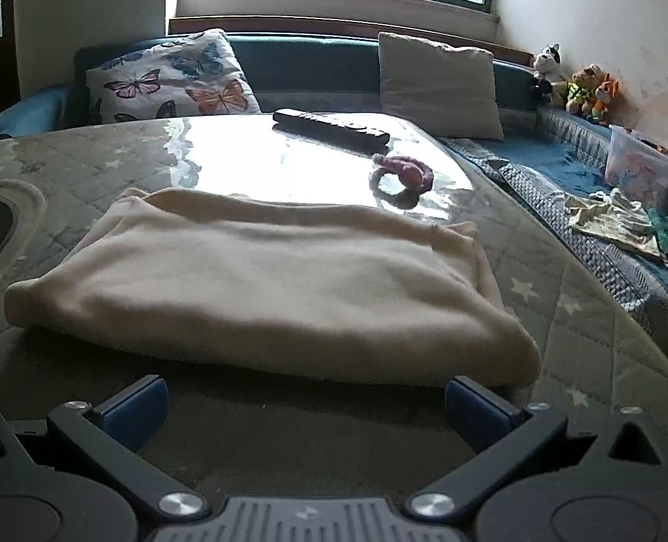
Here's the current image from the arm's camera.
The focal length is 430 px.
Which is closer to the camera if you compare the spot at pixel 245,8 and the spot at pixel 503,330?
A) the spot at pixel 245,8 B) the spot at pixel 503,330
B) the spot at pixel 503,330
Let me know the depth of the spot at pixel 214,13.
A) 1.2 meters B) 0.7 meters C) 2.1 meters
C) 2.1 meters
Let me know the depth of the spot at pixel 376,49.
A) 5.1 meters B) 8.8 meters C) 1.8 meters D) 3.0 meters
C) 1.8 meters
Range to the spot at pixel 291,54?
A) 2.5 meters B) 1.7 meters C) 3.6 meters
B) 1.7 meters
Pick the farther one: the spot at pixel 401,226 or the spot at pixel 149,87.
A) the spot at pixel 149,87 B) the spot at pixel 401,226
A) the spot at pixel 149,87
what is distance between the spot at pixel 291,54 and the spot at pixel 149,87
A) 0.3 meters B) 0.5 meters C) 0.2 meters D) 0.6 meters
D) 0.6 meters
